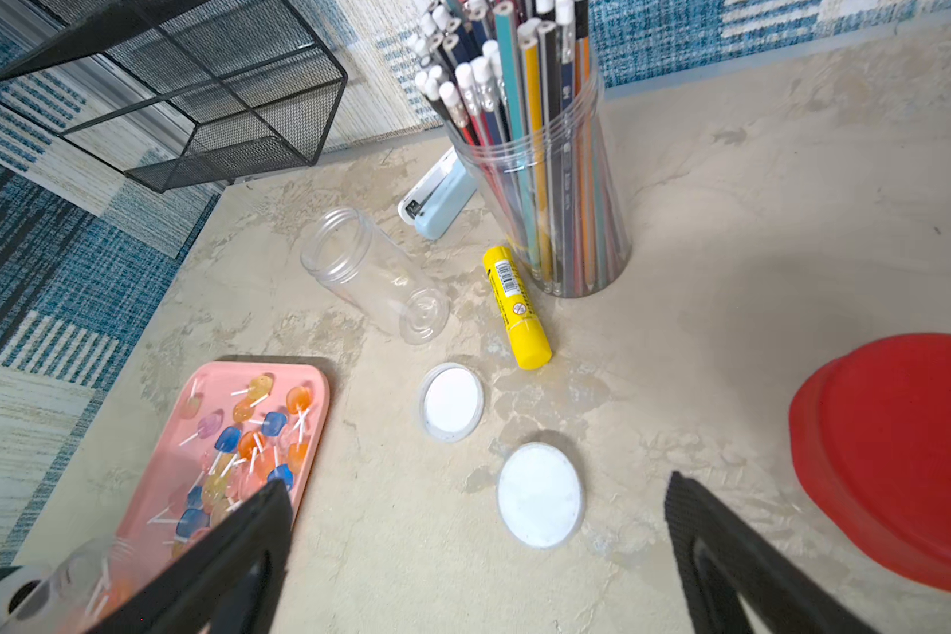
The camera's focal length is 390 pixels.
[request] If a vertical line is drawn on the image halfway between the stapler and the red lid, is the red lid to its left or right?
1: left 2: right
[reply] 2
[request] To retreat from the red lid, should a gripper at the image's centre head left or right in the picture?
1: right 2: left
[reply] 2
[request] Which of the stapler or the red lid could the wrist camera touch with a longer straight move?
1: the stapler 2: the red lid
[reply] 1
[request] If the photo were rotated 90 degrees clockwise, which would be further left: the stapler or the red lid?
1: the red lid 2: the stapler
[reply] 1
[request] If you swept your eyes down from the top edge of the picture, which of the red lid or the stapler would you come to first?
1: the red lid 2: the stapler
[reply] 2
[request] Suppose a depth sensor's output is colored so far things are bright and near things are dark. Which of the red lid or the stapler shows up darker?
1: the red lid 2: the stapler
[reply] 1
